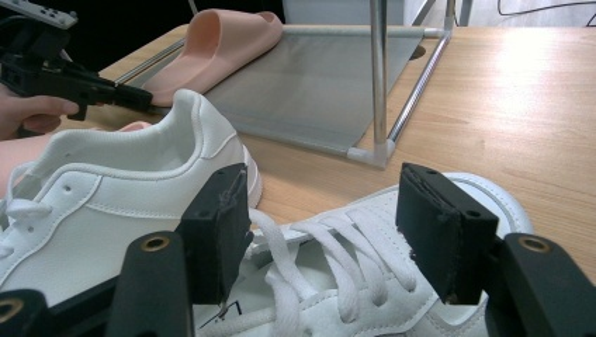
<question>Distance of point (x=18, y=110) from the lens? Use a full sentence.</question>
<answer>The distance between the lens and point (x=18, y=110) is 12.1 in.</answer>
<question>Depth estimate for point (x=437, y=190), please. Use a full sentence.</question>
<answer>From the lens, point (x=437, y=190) is about 3.2 in away.</answer>
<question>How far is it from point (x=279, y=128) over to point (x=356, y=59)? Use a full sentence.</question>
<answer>The distance from point (x=279, y=128) to point (x=356, y=59) is 6.3 in.</answer>
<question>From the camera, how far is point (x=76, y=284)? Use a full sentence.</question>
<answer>In this image, the depth of point (x=76, y=284) is roughly 7.0 in.</answer>
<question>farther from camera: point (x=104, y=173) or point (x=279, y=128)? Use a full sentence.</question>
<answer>Of the pair point (x=104, y=173) and point (x=279, y=128), the one farther out is point (x=279, y=128).</answer>
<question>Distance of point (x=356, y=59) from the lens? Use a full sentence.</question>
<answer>Point (x=356, y=59) has a depth from the camera of 16.1 in.</answer>
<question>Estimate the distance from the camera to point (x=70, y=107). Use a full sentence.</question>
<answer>The distance from the camera to point (x=70, y=107) comes out to 12.9 in.</answer>
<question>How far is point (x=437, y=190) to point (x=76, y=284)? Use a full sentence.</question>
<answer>The real-world distance between point (x=437, y=190) and point (x=76, y=284) is approximately 8.0 in.</answer>
